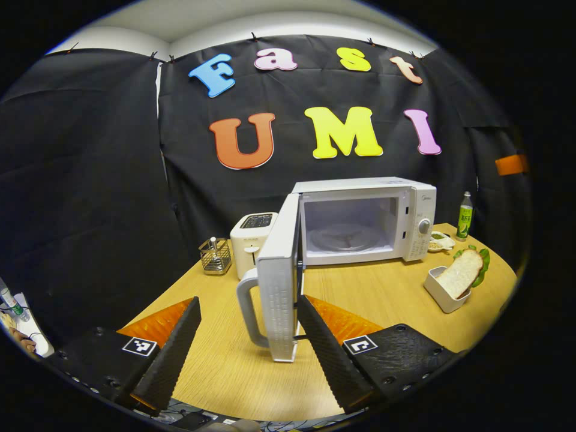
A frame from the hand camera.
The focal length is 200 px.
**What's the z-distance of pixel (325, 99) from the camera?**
73.6 cm

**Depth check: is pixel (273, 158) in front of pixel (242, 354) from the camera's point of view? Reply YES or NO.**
NO

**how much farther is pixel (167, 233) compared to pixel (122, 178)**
20.5 cm

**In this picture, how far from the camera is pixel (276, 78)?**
70.1 cm

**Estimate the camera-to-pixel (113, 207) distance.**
49.7 cm

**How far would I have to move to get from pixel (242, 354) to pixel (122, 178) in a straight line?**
77.1 cm

